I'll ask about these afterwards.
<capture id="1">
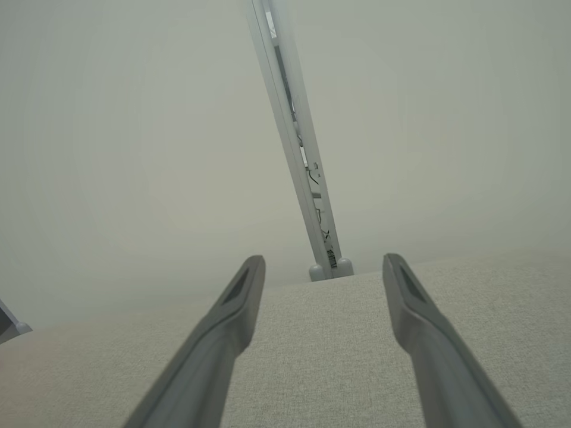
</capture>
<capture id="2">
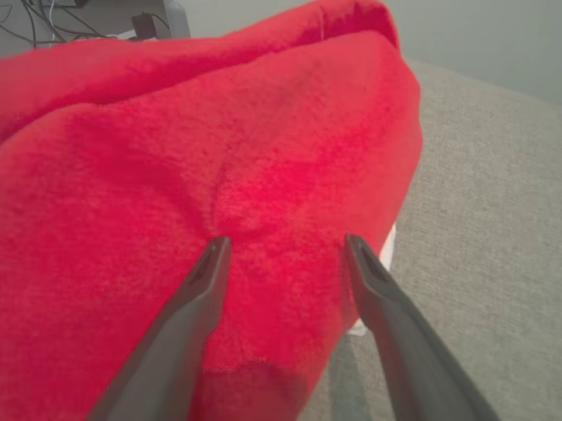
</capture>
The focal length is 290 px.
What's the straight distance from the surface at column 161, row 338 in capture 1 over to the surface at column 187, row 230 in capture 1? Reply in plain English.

The distance is about 37.1 centimeters.

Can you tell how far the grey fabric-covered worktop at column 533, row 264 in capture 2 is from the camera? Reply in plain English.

14.1 centimeters or so.

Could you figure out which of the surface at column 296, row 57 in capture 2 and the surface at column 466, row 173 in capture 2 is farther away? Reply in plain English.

I think the surface at column 466, row 173 in capture 2.

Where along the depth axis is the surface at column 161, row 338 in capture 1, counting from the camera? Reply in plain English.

The camera is 43.6 centimeters from the surface at column 161, row 338 in capture 1.

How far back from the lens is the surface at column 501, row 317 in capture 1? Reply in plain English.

I'd say 28.7 centimeters.

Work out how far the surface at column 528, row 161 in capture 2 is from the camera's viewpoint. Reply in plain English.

Estimated at 18.7 centimeters.

